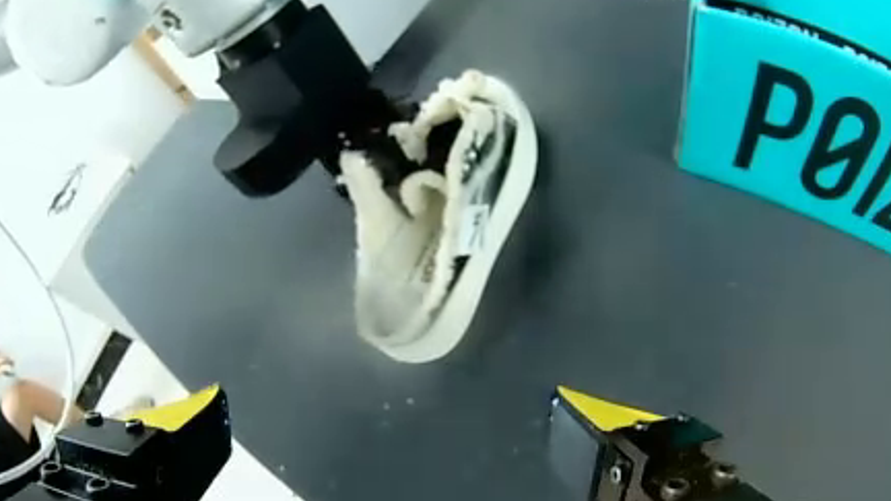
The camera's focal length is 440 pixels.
width across the sneaker at (442, 248) (inches) = 4.9
estimated depth of the sneaker at (442, 248) (inches) = 11.1
